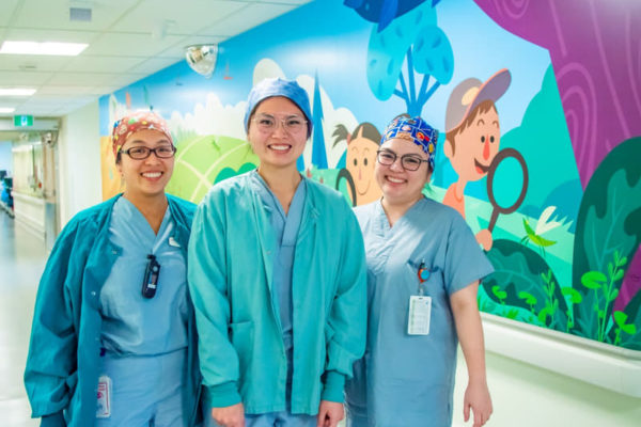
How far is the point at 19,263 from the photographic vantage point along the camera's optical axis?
9258mm

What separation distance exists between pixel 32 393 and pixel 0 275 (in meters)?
7.34

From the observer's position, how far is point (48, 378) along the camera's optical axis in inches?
64.3

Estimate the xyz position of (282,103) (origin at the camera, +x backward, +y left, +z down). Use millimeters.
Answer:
(-1600, 107, -311)

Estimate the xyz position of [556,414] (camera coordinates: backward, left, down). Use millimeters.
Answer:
(-2340, -970, 829)

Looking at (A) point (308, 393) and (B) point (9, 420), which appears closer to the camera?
(A) point (308, 393)

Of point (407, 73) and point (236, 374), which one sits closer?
point (236, 374)

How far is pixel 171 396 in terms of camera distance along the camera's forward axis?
1.69 m

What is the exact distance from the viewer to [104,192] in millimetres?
9531

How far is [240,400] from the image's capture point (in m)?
1.53

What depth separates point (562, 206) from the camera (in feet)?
7.44

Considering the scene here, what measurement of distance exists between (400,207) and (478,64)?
1.08 metres

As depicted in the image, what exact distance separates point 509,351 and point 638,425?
1.95ft

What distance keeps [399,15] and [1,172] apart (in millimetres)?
24345

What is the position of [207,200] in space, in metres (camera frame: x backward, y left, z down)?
(-1.57, 0.31, -0.04)

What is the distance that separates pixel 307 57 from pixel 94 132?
7.00m

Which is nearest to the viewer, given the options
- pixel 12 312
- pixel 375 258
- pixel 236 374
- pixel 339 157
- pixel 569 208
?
pixel 236 374

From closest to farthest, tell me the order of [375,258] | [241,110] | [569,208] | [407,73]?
[375,258]
[569,208]
[407,73]
[241,110]

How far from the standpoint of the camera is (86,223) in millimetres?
1694

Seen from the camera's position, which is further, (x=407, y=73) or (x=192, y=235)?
(x=407, y=73)

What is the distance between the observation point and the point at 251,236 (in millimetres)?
1550

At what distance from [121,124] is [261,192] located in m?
0.57

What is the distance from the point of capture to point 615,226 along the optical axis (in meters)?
2.06
